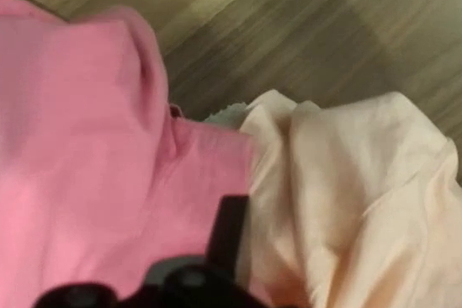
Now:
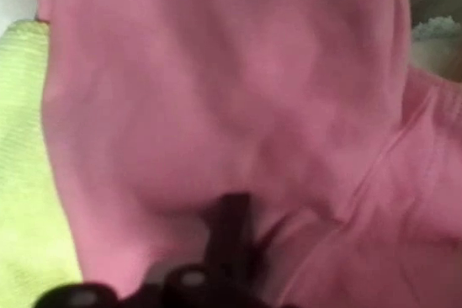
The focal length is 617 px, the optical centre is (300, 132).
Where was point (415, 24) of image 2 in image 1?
[222, 111]
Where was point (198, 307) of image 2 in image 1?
on the gripper
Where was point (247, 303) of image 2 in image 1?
on the gripper
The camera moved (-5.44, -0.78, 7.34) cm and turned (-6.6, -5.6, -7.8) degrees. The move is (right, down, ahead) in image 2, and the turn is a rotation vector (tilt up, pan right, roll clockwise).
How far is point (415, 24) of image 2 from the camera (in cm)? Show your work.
Same point in image 1: (222, 111)
Lens distortion: small
Without the rotation = (222, 111) rotated by (6.6, 5.6, 7.8) degrees = (290, 33)
Parallax in x = 290 - 415 = -125 px
Pixels from centre = 290 - 300 = -10 px
Depth = (focal length · move right - pixels from centre · move ahead) / parallax = (617 · (-5.44) - (-10) · 7.34) / (-125) = (-3356.48 - (-73.4)) / (-125) = -3283.08 / (-125) = 26.3 cm
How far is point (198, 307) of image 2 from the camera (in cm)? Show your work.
Same point in image 1: it moves with the camera, so can't triangulate
Depth by eye ≈ 10.6 cm
